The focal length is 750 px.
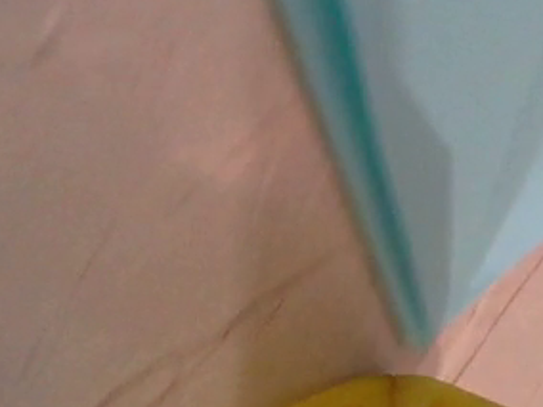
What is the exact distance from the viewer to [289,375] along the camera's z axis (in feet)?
0.29

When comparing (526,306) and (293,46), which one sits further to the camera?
(526,306)

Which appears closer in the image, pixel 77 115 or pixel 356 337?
pixel 77 115

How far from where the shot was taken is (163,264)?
7.7cm

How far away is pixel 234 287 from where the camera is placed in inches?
3.19

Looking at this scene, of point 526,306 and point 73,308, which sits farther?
point 526,306

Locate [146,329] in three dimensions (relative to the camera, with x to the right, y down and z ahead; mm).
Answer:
(-12, 12, 78)

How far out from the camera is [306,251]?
0.274ft

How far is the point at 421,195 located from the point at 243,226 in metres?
0.02

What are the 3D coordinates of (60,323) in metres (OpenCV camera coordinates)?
(-0.019, 0.011, 0.074)

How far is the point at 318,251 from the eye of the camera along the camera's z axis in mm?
84

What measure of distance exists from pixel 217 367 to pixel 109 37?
37 mm

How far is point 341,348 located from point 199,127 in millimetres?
33

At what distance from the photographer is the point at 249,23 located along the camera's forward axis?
0.236 feet

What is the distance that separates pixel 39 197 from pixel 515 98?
0.183 ft

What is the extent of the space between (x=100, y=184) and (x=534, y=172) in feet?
0.18

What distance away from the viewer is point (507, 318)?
10.2cm

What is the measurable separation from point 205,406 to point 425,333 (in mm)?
29

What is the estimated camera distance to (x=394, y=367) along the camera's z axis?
95 mm

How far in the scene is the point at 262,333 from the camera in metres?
0.08

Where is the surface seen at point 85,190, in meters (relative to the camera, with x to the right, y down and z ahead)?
(-0.016, -0.001, 0.071)
